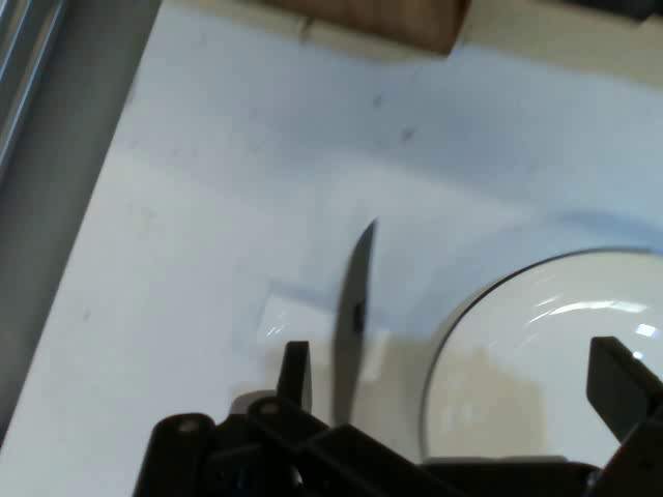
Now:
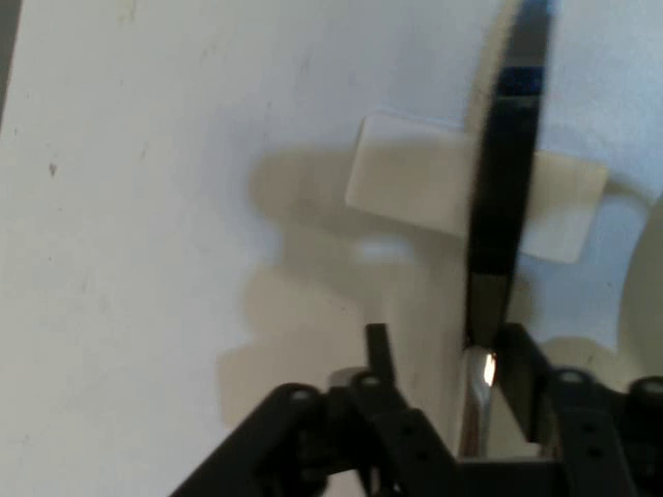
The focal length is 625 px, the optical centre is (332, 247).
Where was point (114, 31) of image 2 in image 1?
[127, 245]
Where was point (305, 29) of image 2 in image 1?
[235, 251]
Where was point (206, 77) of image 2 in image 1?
[177, 273]
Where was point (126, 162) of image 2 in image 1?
[123, 320]
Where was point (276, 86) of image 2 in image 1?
[216, 281]
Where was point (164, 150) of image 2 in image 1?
[146, 315]
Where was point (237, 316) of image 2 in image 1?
hidden
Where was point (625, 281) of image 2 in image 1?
[404, 403]
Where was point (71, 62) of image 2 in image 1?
[99, 261]
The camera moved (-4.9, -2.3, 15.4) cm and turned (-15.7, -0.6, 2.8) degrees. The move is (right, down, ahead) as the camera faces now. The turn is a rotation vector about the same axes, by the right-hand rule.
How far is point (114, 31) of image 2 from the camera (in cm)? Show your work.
Match in image 1: (127, 245)
Lens distortion: small
With the camera's turn undone = (127, 245) rotated by (15.7, 0.6, -2.8) degrees = (123, 80)
Disparity in y = 80 - 31 = 49 px
Pixels from centre = 80 - 247 = -167 px
Depth = (focal length * move down - pixels from centre * move ahead) / disparity = (625 * (-2.3) - (-167) * 15.4) / 49 = (-1437.5 - (-2571.8)) / 49 = 1134.3 / 49 = 23.1 cm
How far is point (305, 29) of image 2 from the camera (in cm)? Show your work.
Match in image 1: (235, 251)
Lens distortion: small
With the camera's turn undone = (235, 251) rotated by (15.7, 0.6, -2.8) degrees = (234, 81)
Disparity in x = 234 - 305 = -71 px
Pixels from centre = 234 - 332 = -98 px
Depth = (focal length * move right - pixels from centre * move ahead) / disparity = (625 * (-4.9) - (-98) * 15.4) / (-71) = (-3062.5 - (-1509.2)) / (-71) = -1553.3 / (-71) = 21.9 cm
